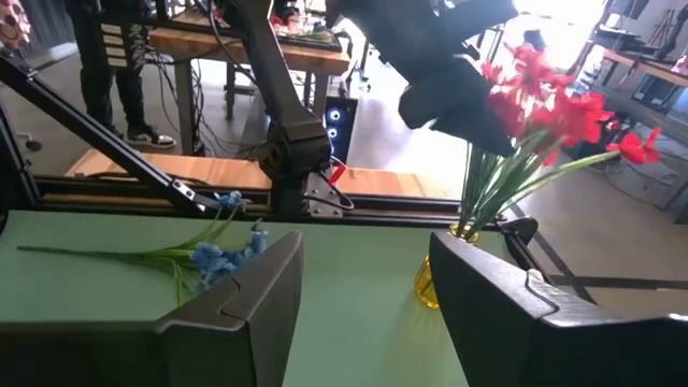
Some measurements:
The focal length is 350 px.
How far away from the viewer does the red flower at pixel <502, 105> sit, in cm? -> 30cm
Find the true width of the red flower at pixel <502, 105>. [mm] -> 24mm
